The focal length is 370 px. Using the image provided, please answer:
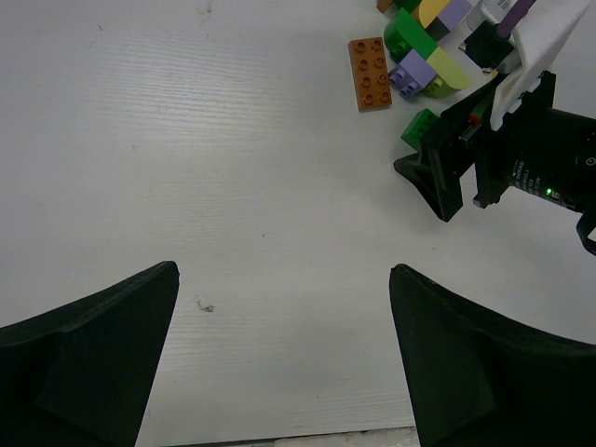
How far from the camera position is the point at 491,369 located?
0.071m

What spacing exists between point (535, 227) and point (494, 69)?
247 mm

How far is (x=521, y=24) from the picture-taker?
0.610 feet

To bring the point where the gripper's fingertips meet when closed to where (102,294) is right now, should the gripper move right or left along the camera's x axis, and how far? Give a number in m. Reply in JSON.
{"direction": "left", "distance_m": 0.050}

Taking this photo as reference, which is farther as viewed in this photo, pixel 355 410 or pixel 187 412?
pixel 355 410

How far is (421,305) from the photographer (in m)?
0.111

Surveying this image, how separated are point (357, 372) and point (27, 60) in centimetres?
41.8

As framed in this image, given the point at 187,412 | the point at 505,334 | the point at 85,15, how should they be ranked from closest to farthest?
the point at 505,334, the point at 85,15, the point at 187,412

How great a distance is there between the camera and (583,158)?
20.9 centimetres

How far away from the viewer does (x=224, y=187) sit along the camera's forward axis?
0.338 meters

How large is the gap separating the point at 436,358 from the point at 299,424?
0.317 metres

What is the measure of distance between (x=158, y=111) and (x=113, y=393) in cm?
28.2

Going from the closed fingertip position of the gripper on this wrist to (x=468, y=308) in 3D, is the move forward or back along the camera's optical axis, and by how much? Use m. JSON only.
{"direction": "back", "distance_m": 0.054}

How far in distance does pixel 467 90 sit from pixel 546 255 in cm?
19.7

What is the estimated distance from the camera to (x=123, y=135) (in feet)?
1.058

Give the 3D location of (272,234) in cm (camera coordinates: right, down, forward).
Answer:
(-2.1, 0.5, 34.8)

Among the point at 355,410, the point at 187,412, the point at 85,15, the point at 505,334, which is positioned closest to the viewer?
the point at 505,334

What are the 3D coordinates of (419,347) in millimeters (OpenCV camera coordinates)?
(39, 37, 112)

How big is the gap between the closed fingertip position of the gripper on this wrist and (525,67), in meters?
0.175

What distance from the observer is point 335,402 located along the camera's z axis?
372 millimetres

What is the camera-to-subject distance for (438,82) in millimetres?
330

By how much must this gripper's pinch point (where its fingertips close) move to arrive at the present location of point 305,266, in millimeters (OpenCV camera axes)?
(17, 20, 206)

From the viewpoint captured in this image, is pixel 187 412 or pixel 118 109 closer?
pixel 118 109

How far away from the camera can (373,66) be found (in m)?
0.340

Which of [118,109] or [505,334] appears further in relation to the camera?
[118,109]

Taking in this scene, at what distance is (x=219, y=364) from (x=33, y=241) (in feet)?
0.661

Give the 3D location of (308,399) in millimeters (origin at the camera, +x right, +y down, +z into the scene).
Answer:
(15, 173, 367)
